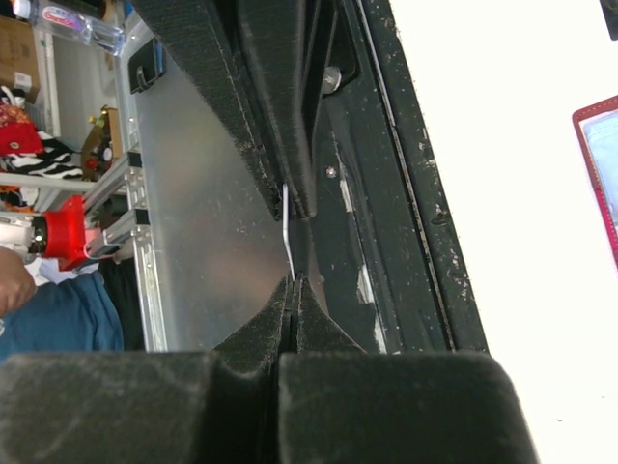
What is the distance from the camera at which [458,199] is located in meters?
0.327

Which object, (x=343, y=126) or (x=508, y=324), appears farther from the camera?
(x=343, y=126)

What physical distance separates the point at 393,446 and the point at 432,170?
1.120ft

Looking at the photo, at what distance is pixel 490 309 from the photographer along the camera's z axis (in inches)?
12.17

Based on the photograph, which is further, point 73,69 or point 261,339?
point 73,69

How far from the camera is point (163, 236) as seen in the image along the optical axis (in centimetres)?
67.4

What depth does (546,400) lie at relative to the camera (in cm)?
28.2

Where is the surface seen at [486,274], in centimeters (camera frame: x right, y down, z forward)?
(14.4, 3.3, 31.1)

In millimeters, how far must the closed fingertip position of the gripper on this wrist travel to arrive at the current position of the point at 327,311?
280

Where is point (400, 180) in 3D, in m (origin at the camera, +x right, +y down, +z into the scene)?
(0.086, -0.052, 0.366)

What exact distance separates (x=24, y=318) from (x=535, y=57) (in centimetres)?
102.0

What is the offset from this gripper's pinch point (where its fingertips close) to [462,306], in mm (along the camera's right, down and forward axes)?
(136, 43, 177)

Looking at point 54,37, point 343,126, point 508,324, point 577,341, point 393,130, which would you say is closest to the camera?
point 577,341

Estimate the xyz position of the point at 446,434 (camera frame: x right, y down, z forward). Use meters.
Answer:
(0.011, 0.016, 0.030)

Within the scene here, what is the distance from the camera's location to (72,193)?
190.7 centimetres

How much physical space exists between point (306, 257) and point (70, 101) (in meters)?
2.214

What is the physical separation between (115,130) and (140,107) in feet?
4.465

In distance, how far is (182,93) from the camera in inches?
24.82

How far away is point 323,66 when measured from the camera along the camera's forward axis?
0.137m

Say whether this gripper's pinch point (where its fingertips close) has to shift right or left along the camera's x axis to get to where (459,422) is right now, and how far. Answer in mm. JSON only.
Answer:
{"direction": "right", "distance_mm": 18}

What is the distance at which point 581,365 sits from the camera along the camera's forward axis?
0.267 meters

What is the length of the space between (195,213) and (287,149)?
525 mm

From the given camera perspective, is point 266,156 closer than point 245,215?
Yes

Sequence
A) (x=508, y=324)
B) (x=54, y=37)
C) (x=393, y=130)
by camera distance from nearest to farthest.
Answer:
(x=508, y=324) → (x=393, y=130) → (x=54, y=37)

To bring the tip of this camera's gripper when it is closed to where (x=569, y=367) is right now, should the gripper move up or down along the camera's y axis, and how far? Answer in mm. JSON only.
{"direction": "down", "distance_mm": 77}

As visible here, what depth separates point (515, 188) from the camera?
29.7 cm

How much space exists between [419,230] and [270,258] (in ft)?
0.669
